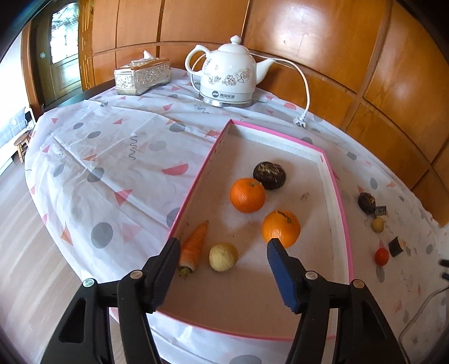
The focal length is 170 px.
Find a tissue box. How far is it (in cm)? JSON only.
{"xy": [142, 75], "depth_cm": 39.1}
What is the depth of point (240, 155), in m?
0.27
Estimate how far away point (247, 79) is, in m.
0.35
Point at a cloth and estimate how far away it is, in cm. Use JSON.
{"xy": [112, 168], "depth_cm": 21.8}
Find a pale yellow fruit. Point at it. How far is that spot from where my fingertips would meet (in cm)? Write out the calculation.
Where the fingertips would meet: at (222, 239), depth ≈ 13.1 cm
Pale yellow fruit: at (223, 257), depth ≈ 14.1 cm
Forward = object depth - fingertip depth = 14.1 - 13.1 = 1.0 cm
Right of the fingertips ≈ 0.0 cm
Down from the fingertips ≈ 1.9 cm
Straight-line distance = √(forward² + right² + down²) = √(1.0² + 0.0² + 1.9²) = 2.1 cm
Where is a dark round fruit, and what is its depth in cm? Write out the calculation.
Pixel: (269, 175)
Edges: (258, 163), (282, 186)
Span in pixels = √((282 - 258)² + (186 - 163)²) = 33 px
True span ≈ 4.4 cm
Depth = focal length × true span / span in pixels = 170 × 4.4 / 33 = 22.7 cm
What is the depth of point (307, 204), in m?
0.23
